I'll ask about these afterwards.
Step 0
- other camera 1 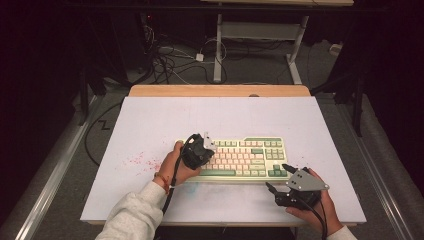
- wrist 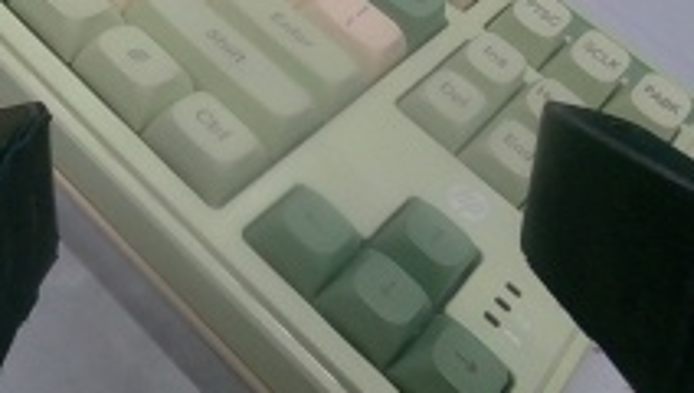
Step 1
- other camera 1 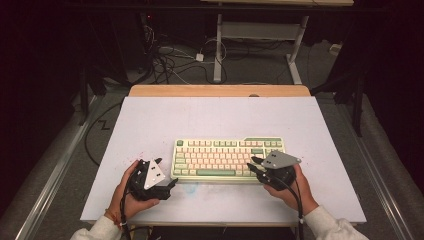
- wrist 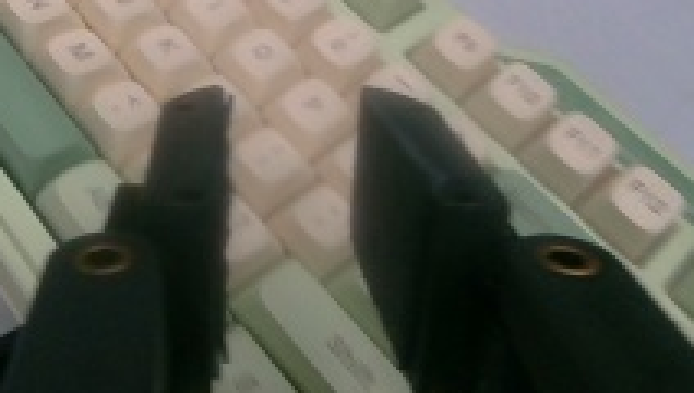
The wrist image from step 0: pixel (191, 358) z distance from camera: 15 centimeters
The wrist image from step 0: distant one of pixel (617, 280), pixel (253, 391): pixel (253, 391)
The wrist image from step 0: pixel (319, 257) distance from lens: 14 centimeters
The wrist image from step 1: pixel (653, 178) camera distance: 18 centimeters
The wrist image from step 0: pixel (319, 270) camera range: 14 centimeters
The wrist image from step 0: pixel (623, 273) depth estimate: 9 centimeters
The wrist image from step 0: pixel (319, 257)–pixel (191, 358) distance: 4 centimeters
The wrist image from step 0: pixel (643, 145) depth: 9 centimeters
